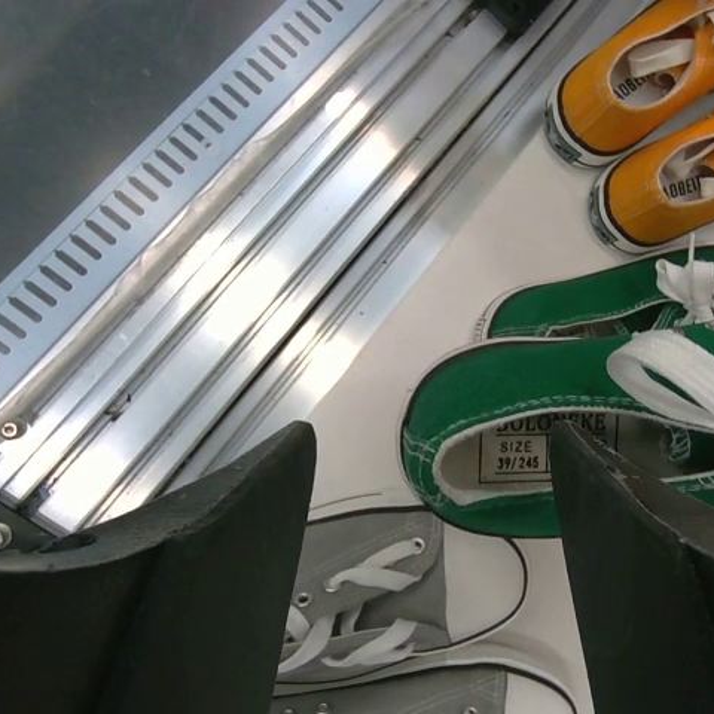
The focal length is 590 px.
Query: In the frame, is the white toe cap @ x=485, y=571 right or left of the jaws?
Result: Right
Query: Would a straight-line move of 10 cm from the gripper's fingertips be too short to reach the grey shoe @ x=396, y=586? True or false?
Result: True
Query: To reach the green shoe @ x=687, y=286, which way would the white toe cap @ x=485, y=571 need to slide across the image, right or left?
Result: Right
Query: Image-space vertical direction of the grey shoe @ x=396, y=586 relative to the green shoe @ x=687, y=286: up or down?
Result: Down
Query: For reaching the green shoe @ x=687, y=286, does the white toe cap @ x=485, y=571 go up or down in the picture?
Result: Up
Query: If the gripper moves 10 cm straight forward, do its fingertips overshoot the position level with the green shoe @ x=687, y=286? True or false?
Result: False
